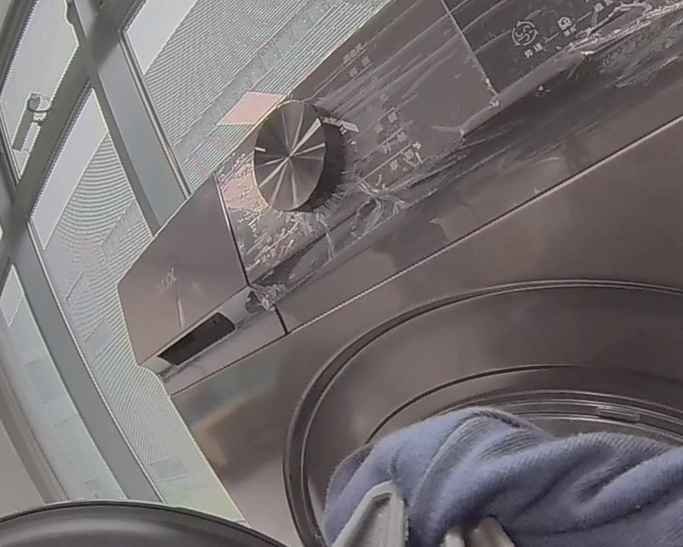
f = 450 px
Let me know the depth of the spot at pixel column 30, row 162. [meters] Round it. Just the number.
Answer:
2.22
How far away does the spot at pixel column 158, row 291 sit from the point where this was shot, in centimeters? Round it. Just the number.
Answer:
38
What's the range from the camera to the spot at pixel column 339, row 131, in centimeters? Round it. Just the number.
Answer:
23
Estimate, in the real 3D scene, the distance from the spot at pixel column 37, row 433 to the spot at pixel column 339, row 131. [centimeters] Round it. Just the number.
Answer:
342
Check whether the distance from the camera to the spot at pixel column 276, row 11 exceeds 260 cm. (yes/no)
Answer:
No.
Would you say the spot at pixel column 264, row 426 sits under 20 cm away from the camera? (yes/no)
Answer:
No.
